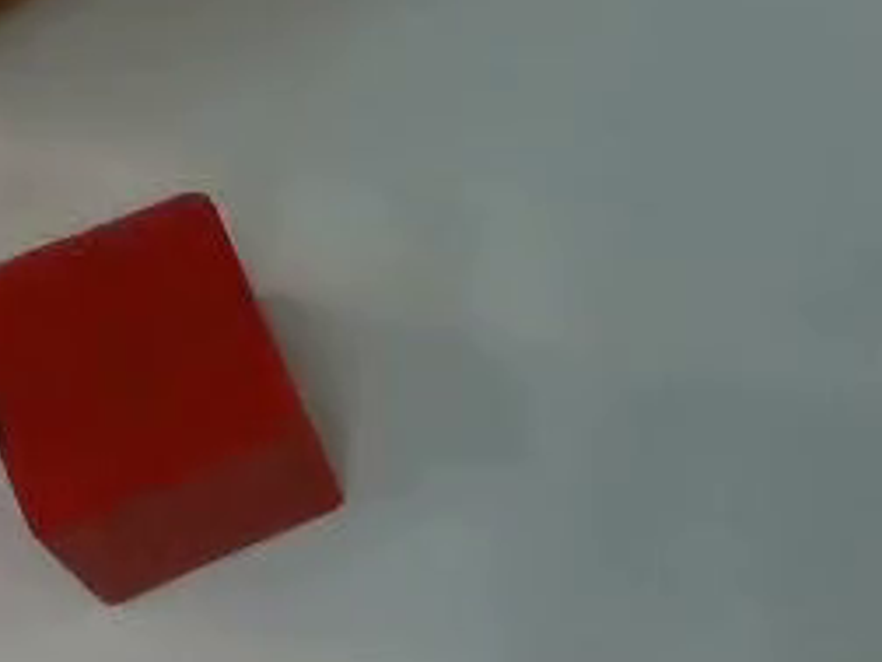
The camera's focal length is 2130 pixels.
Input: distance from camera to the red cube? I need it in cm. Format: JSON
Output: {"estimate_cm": 35.7}
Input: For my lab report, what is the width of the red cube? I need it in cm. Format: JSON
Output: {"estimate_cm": 4.9}
